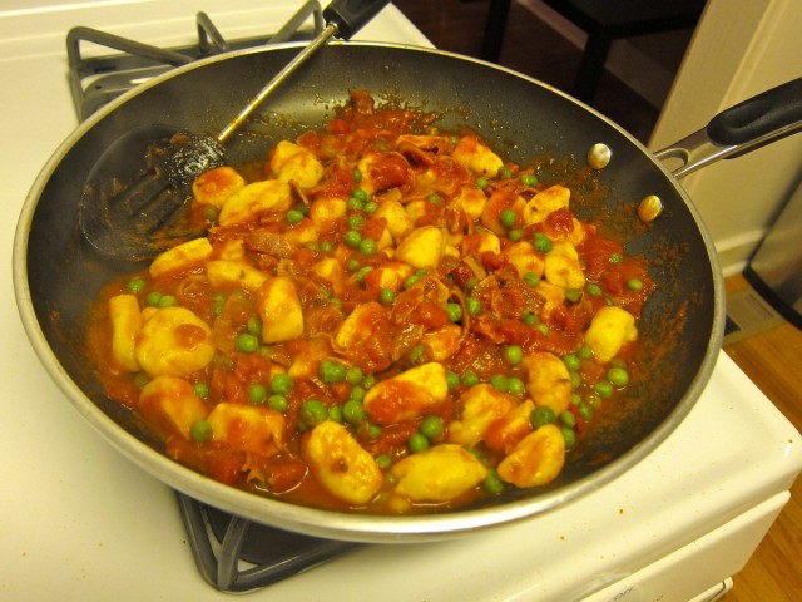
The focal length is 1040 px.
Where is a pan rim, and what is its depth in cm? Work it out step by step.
Pixel: (338, 518)
Endpoints: (23, 322), (669, 433)
Apparent size = sqrt((669 - 23)**2 + (433 - 322)**2) = 655 px
True size ~ 24.8 cm
Depth = focal length * true size / apparent size = 1040 * 24.8 / 655 = 39.4 cm
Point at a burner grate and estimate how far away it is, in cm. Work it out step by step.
Pixel: (249, 548)
Endpoints: (188, 537), (361, 546)
Apparent size = sqrt((361 - 188)**2 + (546 - 537)**2) = 173 px
True size ~ 7.3 cm
Depth = focal length * true size / apparent size = 1040 * 7.3 / 173 = 43.9 cm
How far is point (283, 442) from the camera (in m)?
0.476
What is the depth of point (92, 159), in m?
0.517
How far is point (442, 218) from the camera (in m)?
0.580
